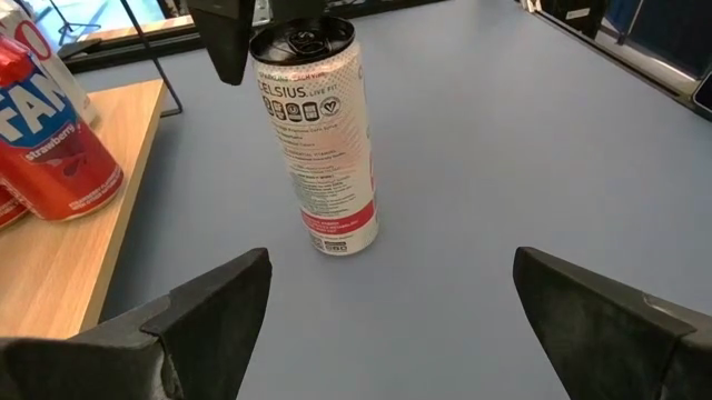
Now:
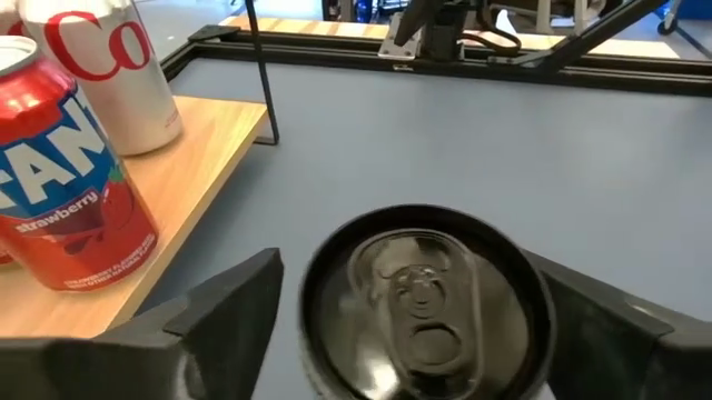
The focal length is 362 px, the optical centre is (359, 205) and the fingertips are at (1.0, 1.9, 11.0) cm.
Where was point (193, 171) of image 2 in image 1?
[123, 136]
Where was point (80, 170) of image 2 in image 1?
[57, 107]
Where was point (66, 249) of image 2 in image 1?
[65, 171]
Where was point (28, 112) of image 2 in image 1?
[13, 62]
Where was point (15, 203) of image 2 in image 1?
[22, 134]
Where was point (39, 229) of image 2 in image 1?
[42, 155]
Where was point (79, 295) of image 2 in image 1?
[81, 216]
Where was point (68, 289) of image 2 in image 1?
[71, 213]
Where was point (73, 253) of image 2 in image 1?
[71, 175]
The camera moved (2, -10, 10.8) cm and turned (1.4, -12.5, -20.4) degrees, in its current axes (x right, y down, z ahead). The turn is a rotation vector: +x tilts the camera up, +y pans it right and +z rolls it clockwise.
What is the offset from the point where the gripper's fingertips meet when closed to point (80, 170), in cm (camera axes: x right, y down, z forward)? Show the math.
Same point in image 1: (57, 107)
Lens distortion: small
With the camera's turn undone = (57, 107) rotated by (-1.4, 12.5, 20.4) degrees = (214, 55)
Shift in x = 214 - 80 = 134 px
Pixels from centre = 214 - 359 = -145 px
Depth = (focal length × move right - pixels from centre × move ahead) / shift = (362 × 2 - (-145) × 10.8) / 134 = (724 - (-1566)) / 134 = 2290 / 134 = 17.1 cm
Right of the camera ≈ -13.4 cm
Down from the camera ≈ -1.7 cm
From the fingertips = (right, down, depth) - fingertips = (-13.4, -1.7, 17.1) - (1.0, 1.9, 11.0) = (-14.4, -3.6, 6.1) cm
Would the fingertips close on that exact spot? no
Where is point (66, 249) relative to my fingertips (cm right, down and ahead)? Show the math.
Same point in image 1: (65, 171)
Lens distortion: small
With the camera's turn undone = (65, 171) rotated by (-1.4, 12.5, 20.4) degrees = (201, 109)
Shift in y = 109 - 249 = -140 px
Pixels from centre = 109 - 205 = -96 px
Depth = (focal length × move down - pixels from centre × move ahead) / shift = (362 × (-10) - (-96) × 10.8) / (-140) = (-3620 - (-1036.8)) / (-140) = -2583.2 / (-140) = 18.5 cm
Right of the camera ≈ -15.2 cm
Down from the camera ≈ 2.3 cm
From the fingertips = (right, down, depth) - fingertips = (-15.2, 2.3, 18.5) - (1.0, 1.9, 11.0) = (-16.2, 0.4, 7.5) cm
Would the fingertips close on that exact spot? no
